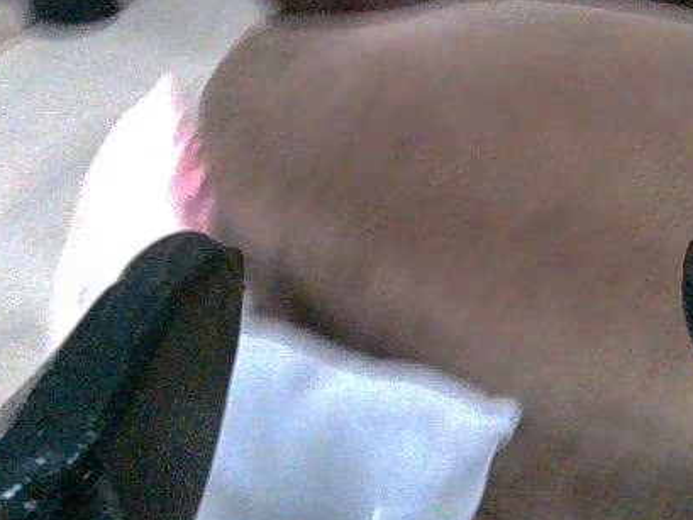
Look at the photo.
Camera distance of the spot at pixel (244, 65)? Approximately 61.7 cm.
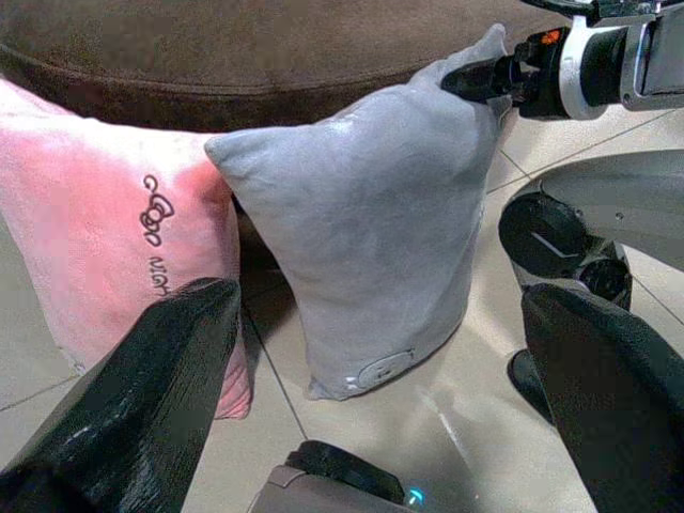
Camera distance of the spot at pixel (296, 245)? Approximately 36.4 cm.
